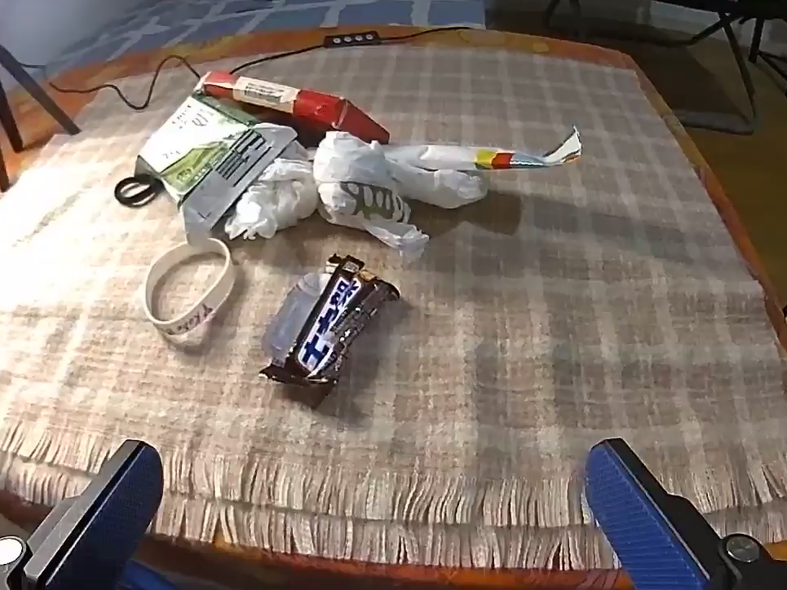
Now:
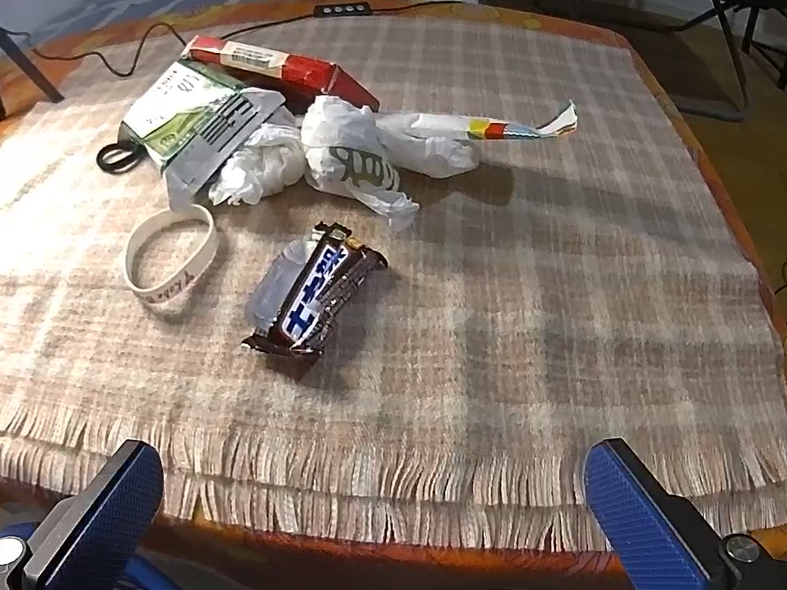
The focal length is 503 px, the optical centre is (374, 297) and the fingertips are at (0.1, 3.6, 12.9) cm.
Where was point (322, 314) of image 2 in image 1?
[336, 344]
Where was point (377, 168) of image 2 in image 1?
[387, 201]
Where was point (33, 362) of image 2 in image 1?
[56, 391]
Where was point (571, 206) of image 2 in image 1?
[579, 232]
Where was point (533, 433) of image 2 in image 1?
[542, 455]
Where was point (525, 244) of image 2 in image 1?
[534, 271]
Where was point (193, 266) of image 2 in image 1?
[211, 298]
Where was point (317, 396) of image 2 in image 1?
[333, 423]
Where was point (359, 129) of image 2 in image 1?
[369, 163]
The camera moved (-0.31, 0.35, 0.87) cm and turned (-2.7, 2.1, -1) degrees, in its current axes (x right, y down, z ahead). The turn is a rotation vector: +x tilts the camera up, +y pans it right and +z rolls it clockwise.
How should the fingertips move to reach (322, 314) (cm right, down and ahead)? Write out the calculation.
In image 1: (336, 344)
Lens distortion: small
With the camera's turn undone = (336, 344) rotated by (2.7, -2.1, 1) degrees = (317, 319)
Parallax in x = 317 - 322 = -5 px, too small to triangulate
Estimated depth ≈ 24.0 cm
Right of the camera = (x - centre x) * depth / focal length = (322 - 374) * 24.0 / 503 = -2.5 cm
Down from the camera = (y - centre y) * depth / focal length = (314 - 297) * 24.0 / 503 = 0.8 cm
From the fingertips = (right, down, depth) - fingertips = (-2.5, 0.8, 24.0) - (0.1, 3.6, 12.9) = (-2.6, -2.8, 11.1) cm
Between the fingers? no
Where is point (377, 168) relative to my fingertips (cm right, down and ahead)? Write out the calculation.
In image 1: (387, 201)
Lens distortion: small
With the camera's turn undone = (387, 201) rotated by (2.7, -2.1, 1) degrees = (370, 176)
Parallax in y = 176 - 168 = 8 px, too small to triangulate
Estimated depth ≈ 26.3 cm
Right of the camera ≈ 0.1 cm
Down from the camera ≈ -6.9 cm
From the fingertips = (right, down, depth) - fingertips = (0.1, -6.9, 26.3) - (0.1, 3.6, 12.9) = (0.0, -10.5, 13.4) cm
Between the fingers? no
